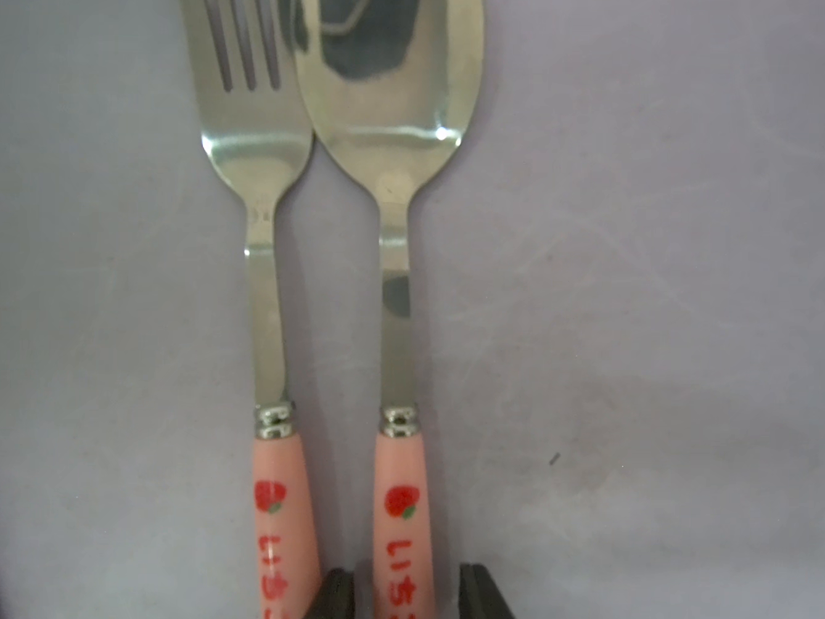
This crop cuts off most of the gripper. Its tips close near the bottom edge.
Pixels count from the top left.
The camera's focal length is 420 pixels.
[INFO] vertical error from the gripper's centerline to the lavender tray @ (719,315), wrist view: up by 5.4 centimeters
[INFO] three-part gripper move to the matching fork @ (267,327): left by 3.1 centimeters, up by 5.2 centimeters, forward by 2.1 centimeters
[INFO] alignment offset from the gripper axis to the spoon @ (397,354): left by 0.3 centimeters, up by 4.8 centimeters
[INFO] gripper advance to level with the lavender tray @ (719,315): 2.2 centimeters
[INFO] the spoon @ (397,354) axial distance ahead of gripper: 1.8 centimeters
